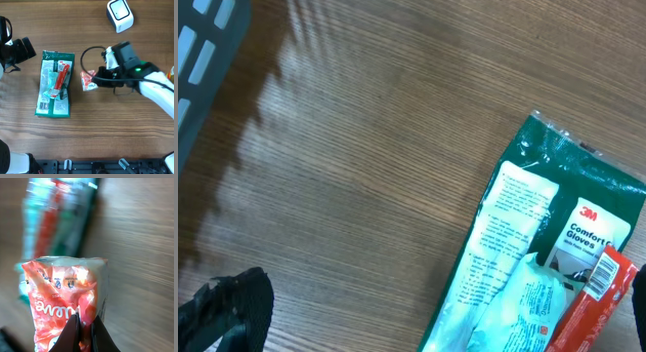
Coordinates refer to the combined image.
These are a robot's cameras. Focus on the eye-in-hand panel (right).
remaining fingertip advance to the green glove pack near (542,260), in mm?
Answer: 140mm.
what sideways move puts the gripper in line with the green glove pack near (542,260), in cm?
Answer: Right by 6.7cm.
